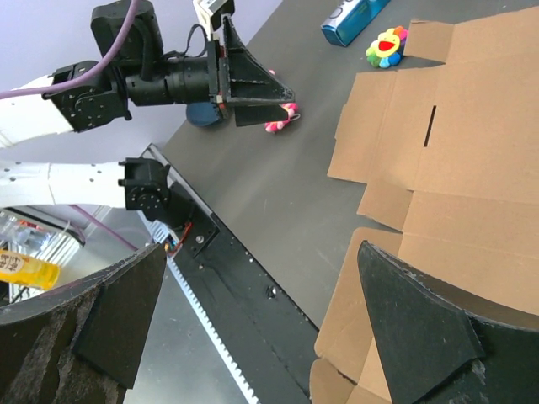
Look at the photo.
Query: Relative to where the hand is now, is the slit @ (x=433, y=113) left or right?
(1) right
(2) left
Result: (1) right
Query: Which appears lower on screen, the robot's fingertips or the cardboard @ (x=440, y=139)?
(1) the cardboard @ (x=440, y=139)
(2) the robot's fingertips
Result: (2) the robot's fingertips
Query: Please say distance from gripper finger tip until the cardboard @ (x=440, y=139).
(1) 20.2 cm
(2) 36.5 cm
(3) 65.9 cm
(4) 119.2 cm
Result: (2) 36.5 cm
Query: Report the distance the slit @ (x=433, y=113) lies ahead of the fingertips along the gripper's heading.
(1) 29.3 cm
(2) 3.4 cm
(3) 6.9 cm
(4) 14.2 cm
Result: (1) 29.3 cm
